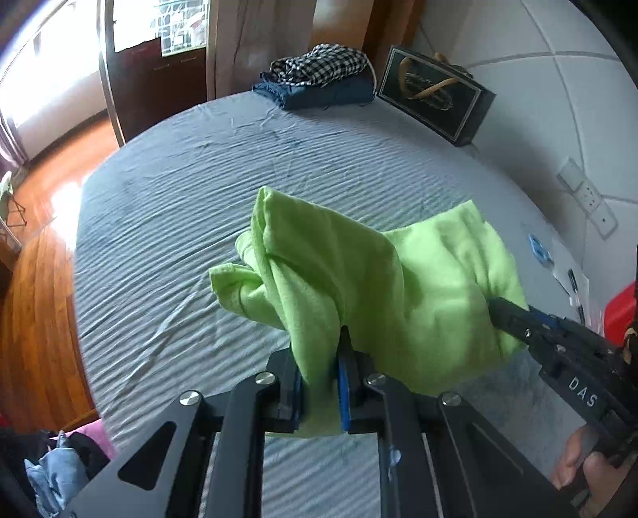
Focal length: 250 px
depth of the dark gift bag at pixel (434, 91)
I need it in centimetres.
42.1
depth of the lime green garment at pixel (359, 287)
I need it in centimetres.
13.5
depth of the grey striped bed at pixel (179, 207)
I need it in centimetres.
23.8
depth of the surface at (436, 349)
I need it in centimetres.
13.5
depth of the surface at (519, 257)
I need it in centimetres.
29.1
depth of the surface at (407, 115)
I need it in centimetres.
51.0
